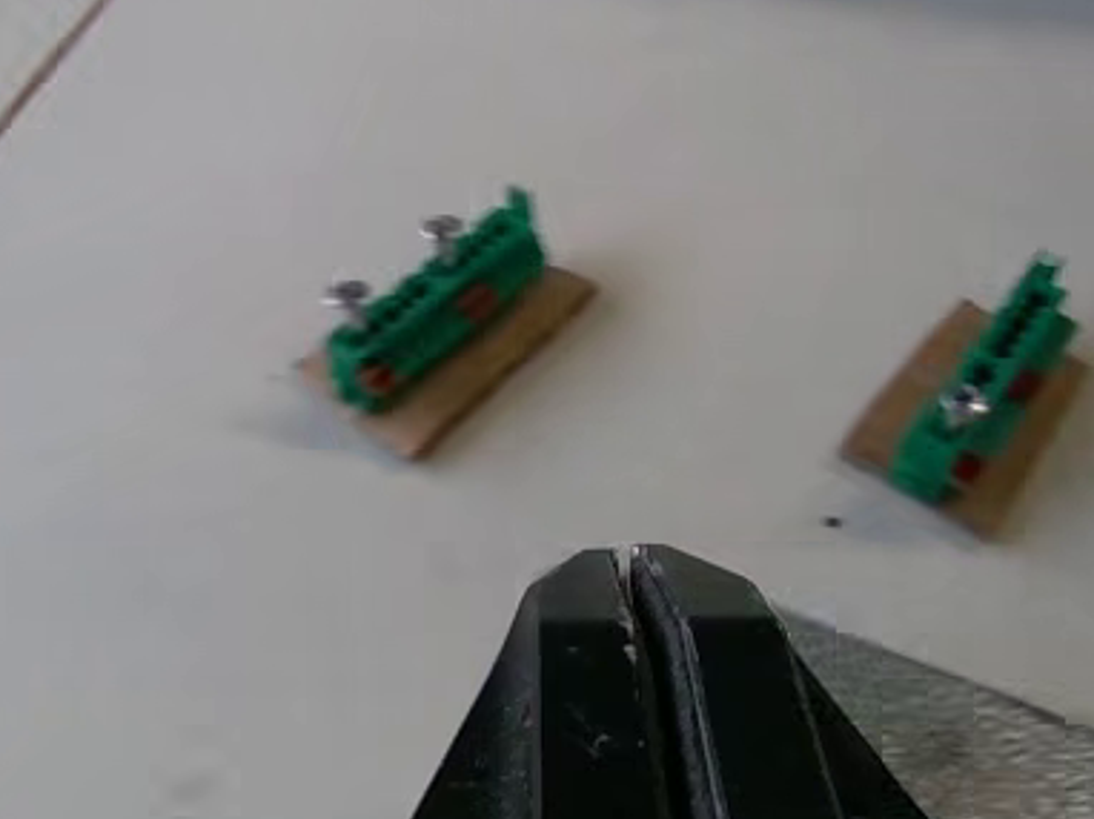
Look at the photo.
After rotating the image 360 degrees, is the small silver screw at pixel (347, 296) on the left or right of the small green terminal block at pixel (963, 425)?
A) right
B) left
Answer: B
If objects in the photo were listed from top to bottom, which of the small green terminal block at pixel (963, 425) or the small silver screw at pixel (347, 296) would come later?
A) the small silver screw
B) the small green terminal block
Answer: B
If this photo were rotated 180 degrees, would the small silver screw at pixel (347, 296) end up left of centre?
A) no
B) yes
Answer: A
